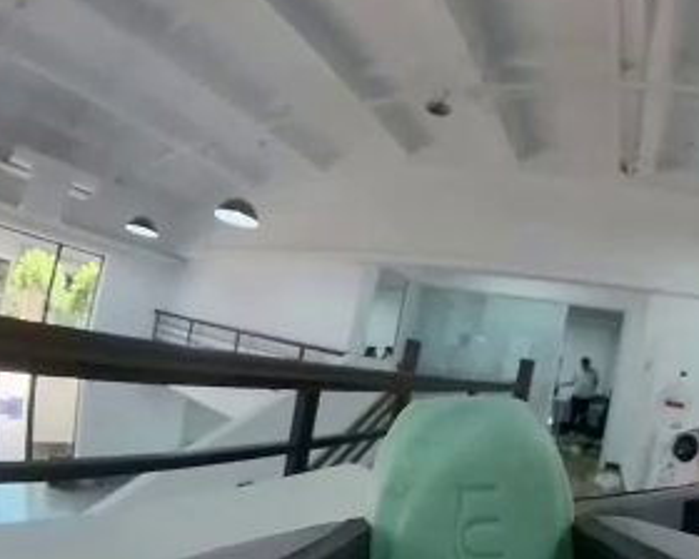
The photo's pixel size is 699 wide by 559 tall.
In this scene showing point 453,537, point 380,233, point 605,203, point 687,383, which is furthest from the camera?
point 380,233

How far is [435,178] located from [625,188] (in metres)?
1.914

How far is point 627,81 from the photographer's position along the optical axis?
2229 mm

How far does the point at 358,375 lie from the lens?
0.953 meters

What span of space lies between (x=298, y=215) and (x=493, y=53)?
274.2cm

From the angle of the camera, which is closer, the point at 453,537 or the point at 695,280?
the point at 453,537

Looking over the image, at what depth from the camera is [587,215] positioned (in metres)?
3.042

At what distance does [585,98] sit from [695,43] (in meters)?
1.017

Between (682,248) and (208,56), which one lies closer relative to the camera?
(682,248)

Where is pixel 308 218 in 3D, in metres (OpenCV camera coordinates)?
(-0.481, -0.706, 4.502)

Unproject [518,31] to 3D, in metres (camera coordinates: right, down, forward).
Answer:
(1.088, -1.848, 2.342)

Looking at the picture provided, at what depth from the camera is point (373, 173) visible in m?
4.269

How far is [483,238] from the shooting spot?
137.12 inches

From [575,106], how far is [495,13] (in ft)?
3.562

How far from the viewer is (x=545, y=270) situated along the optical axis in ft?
10.234

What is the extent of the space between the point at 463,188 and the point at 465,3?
1781mm

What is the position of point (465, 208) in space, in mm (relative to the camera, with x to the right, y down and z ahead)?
(1124, -735, 3641)

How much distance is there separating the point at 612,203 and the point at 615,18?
5.561ft

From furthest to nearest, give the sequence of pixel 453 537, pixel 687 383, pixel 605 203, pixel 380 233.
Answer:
pixel 380 233, pixel 605 203, pixel 687 383, pixel 453 537

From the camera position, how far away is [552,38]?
2.266 m

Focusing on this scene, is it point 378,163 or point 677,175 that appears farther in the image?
point 378,163

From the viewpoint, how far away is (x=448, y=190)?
3.780 meters

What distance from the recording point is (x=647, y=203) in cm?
278.6
